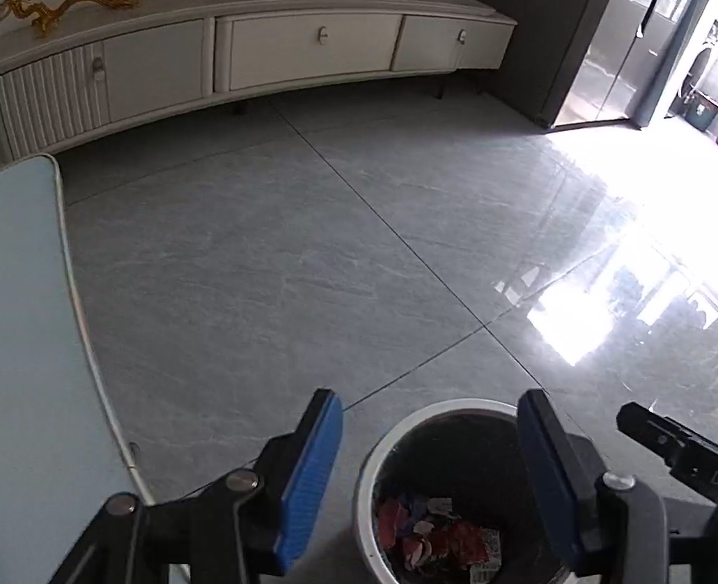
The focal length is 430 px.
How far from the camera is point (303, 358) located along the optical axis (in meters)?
0.749

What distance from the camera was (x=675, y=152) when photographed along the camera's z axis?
6.157 ft

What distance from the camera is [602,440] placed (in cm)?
70.8

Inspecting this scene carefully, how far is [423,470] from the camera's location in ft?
1.652

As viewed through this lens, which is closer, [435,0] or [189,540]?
[189,540]

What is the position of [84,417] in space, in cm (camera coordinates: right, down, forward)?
(-14.4, 6.3, 18.0)

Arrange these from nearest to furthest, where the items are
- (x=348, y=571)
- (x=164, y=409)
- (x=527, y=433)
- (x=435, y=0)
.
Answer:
(x=527, y=433) < (x=348, y=571) < (x=164, y=409) < (x=435, y=0)

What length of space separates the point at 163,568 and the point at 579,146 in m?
1.871

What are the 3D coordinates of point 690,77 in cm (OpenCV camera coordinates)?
(240.8, -164.8, 218.2)

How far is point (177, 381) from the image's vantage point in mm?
678

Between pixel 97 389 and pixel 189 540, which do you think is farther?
pixel 97 389

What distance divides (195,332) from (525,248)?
31.88 inches

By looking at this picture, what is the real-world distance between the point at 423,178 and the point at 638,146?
4.597ft

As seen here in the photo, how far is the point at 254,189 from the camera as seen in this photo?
3.367ft

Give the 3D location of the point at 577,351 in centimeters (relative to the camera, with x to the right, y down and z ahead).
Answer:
(47.5, 13.4, 84.5)

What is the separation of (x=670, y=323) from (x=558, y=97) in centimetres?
99.6

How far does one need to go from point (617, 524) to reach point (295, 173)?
1.111 metres

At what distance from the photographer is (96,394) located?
0.190 m

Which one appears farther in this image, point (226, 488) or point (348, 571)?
point (348, 571)

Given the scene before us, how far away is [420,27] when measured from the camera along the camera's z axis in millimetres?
1219

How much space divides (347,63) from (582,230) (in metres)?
0.894

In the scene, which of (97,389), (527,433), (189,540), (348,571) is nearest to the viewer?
(189,540)

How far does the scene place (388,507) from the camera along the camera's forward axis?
50.0cm
